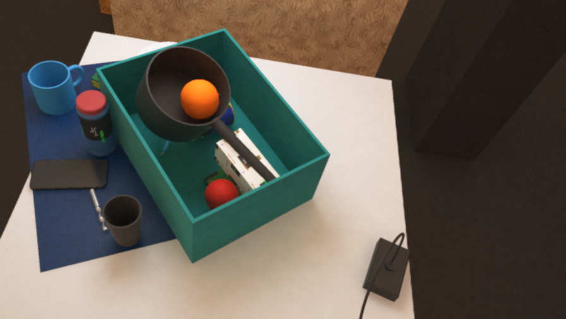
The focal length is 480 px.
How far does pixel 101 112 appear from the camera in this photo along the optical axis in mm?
943

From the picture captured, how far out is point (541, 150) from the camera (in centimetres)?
231.7

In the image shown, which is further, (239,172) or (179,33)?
(179,33)

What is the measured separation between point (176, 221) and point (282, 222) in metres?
0.23

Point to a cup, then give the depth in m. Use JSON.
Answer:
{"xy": [123, 216], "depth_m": 0.934}

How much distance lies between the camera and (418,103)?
2.22 metres

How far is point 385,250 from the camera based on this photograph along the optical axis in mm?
990

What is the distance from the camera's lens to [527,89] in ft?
5.99

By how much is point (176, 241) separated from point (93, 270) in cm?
16.2

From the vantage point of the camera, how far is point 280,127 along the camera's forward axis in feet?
3.43

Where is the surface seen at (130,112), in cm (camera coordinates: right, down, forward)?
(-35.4, -10.8, 111.1)

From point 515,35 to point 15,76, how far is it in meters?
2.00

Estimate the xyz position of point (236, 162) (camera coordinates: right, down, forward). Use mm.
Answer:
(-89, 7, 922)

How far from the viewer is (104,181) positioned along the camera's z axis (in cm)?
100.2

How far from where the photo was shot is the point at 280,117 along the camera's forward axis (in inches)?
40.41

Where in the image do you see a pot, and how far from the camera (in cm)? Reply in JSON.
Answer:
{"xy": [168, 96], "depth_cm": 99.8}

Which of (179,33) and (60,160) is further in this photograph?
(179,33)

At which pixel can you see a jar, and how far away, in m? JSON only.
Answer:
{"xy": [96, 123], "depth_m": 0.949}

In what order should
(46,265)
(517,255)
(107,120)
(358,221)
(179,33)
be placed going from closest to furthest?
(46,265) < (107,120) < (358,221) < (179,33) < (517,255)

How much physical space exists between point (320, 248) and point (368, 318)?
167mm
